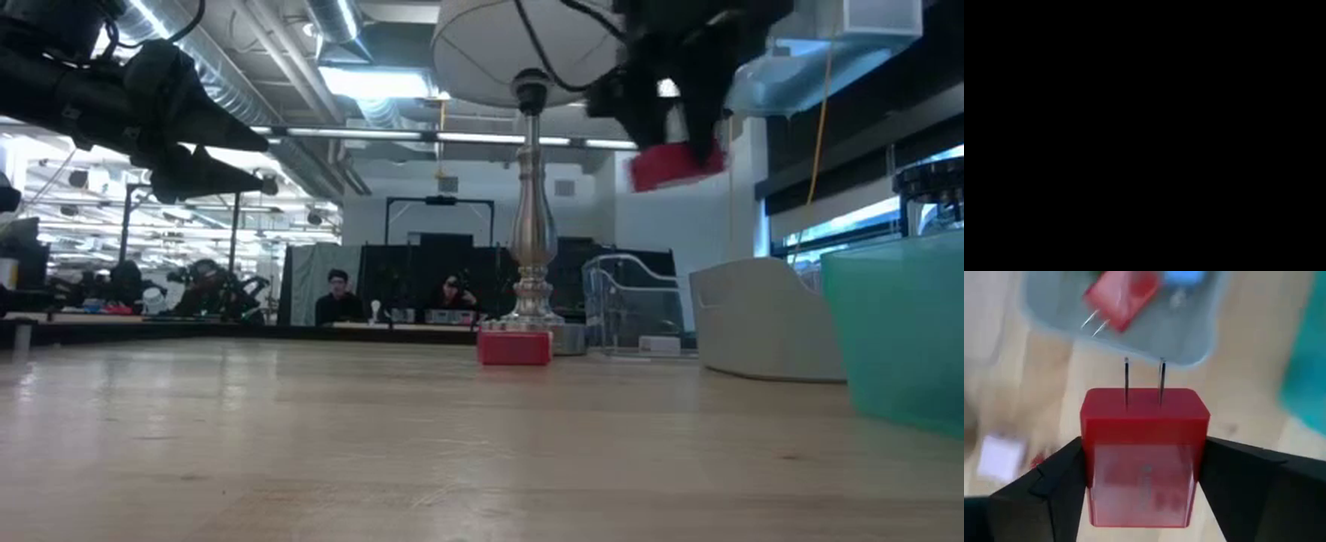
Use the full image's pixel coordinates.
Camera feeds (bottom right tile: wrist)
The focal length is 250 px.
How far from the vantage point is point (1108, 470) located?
9.0 cm

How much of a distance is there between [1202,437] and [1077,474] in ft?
0.15

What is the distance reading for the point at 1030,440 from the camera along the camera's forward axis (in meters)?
0.26

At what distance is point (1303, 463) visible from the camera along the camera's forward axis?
0.07 m

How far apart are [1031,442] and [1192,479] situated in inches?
8.79

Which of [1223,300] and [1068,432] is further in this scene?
[1068,432]

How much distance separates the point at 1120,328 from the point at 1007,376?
0.434 feet

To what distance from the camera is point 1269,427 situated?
27.4cm

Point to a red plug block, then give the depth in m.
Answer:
(1144, 451), 0.088 m

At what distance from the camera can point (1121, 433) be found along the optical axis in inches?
3.32

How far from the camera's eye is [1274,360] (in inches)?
10.18

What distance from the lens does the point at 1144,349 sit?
247mm

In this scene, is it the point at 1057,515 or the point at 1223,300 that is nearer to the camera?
the point at 1057,515

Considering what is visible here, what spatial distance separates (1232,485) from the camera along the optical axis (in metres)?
0.08

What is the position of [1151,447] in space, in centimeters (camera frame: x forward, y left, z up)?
(8.8, -0.2, -1.5)

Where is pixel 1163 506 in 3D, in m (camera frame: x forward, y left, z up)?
(0.099, -0.007, -0.040)

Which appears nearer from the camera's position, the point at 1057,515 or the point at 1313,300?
the point at 1057,515

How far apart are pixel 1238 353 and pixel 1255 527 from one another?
215mm
